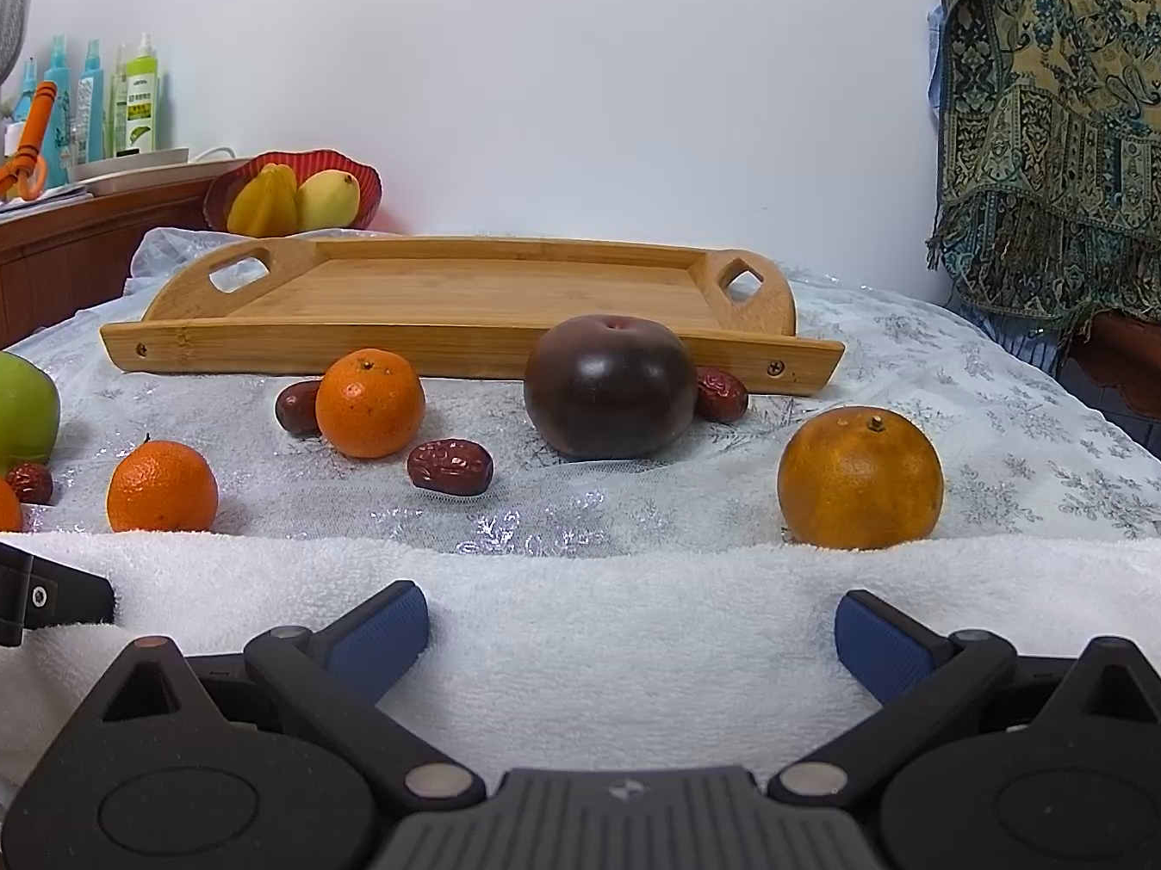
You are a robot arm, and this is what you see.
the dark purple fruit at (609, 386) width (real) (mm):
63
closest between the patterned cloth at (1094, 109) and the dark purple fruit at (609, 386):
dark purple fruit
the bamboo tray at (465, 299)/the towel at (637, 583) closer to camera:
towel
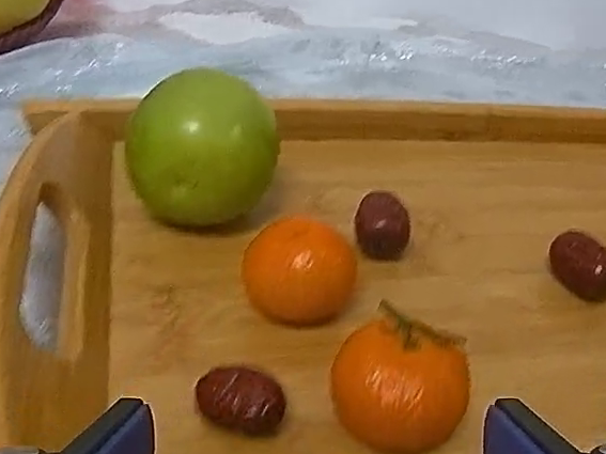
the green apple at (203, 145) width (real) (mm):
57
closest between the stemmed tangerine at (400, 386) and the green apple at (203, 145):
stemmed tangerine
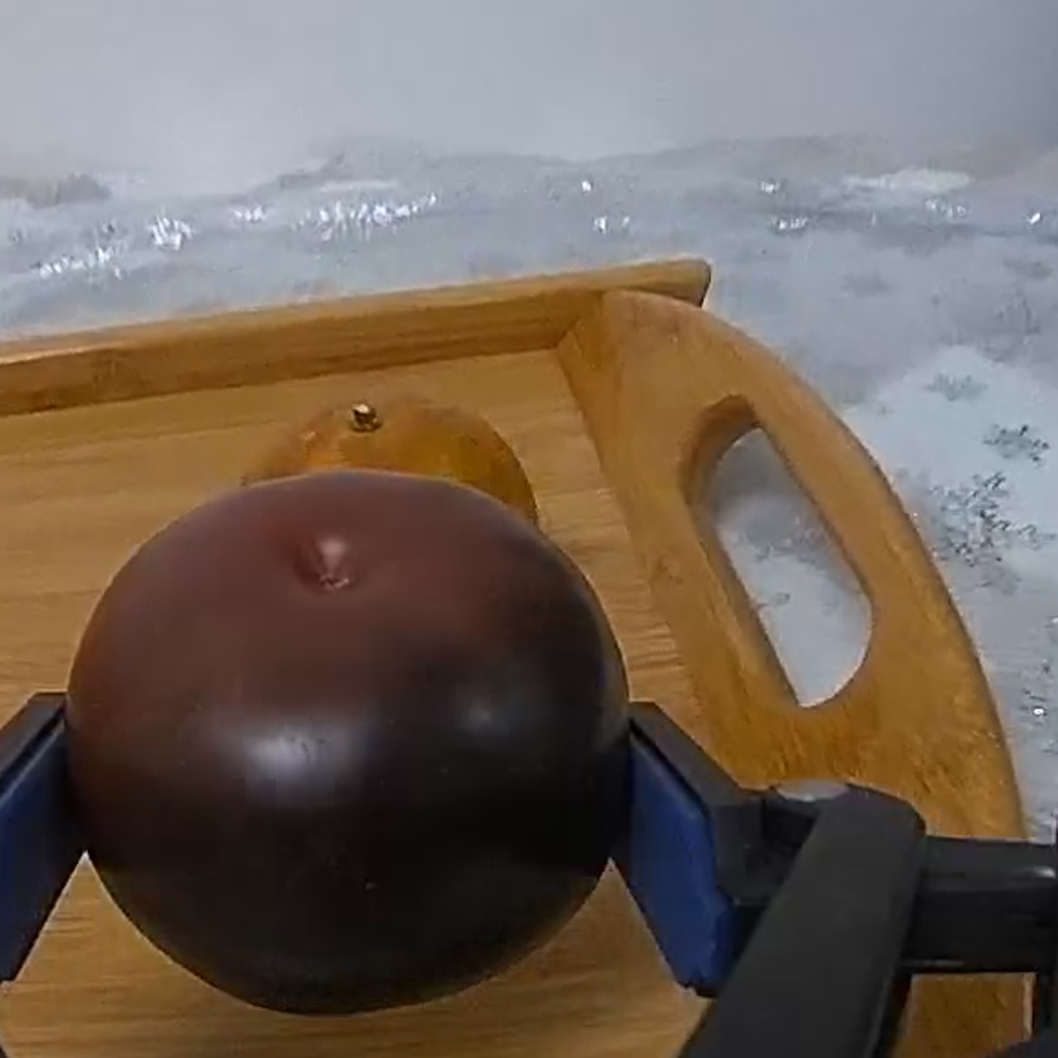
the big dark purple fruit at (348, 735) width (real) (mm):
53
